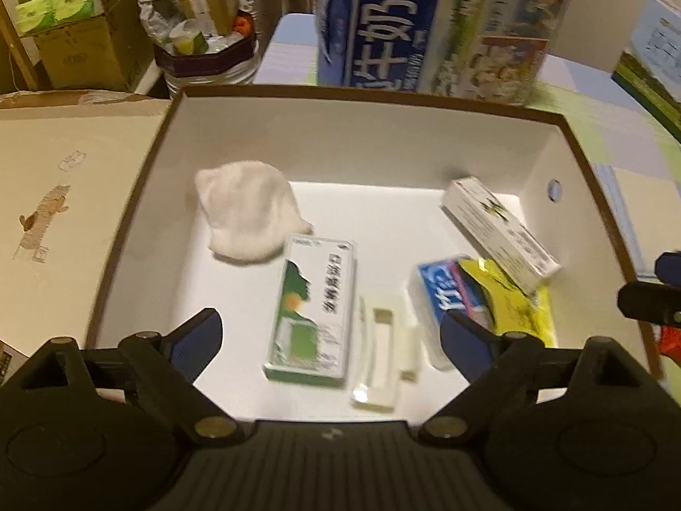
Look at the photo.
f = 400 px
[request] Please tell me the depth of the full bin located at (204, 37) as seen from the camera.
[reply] 0.938 m
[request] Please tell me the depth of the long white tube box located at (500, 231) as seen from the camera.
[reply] 0.323 m
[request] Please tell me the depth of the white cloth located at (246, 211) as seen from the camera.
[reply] 0.321 m
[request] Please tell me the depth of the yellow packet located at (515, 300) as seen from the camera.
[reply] 0.287 m
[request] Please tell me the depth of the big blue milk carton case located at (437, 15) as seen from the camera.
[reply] 0.347 m
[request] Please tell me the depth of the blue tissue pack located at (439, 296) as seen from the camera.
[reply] 0.293 m
